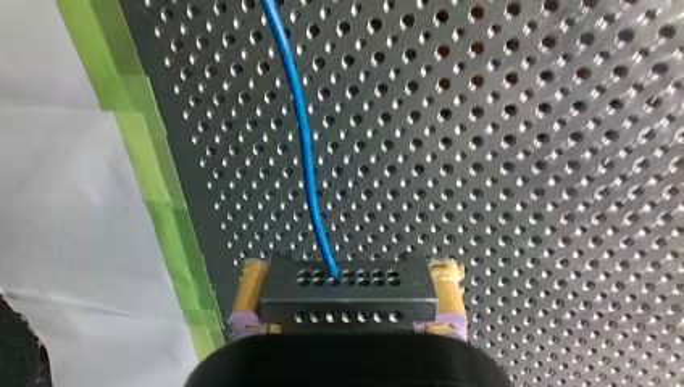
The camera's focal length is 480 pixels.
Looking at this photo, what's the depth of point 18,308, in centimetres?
61.2 centimetres from the camera.

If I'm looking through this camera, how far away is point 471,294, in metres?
About 0.398 metres.

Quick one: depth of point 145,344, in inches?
Somewhere near 21.7 inches.

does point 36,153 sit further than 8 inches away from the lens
yes

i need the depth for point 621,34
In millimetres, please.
Depth: 273 millimetres.

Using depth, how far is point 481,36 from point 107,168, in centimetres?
32.0 centimetres

